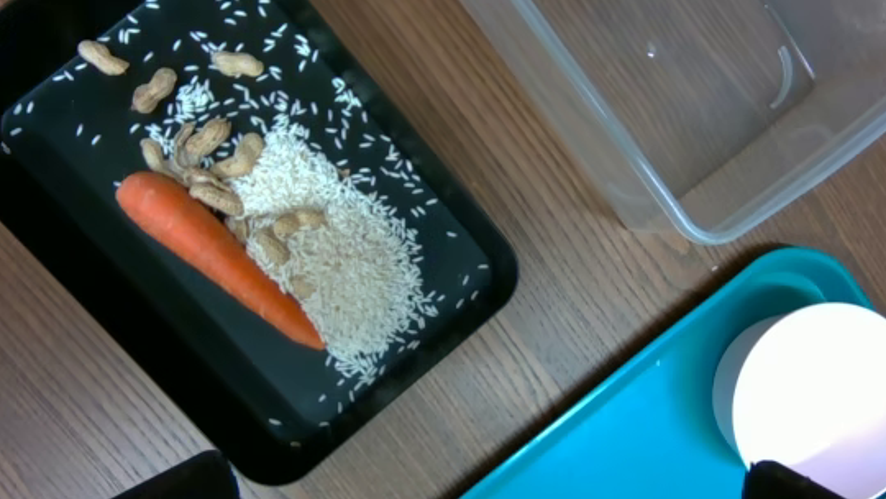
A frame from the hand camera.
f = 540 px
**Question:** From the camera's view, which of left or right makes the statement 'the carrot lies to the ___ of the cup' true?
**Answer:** left

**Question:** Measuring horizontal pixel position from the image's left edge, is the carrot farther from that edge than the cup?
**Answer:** no

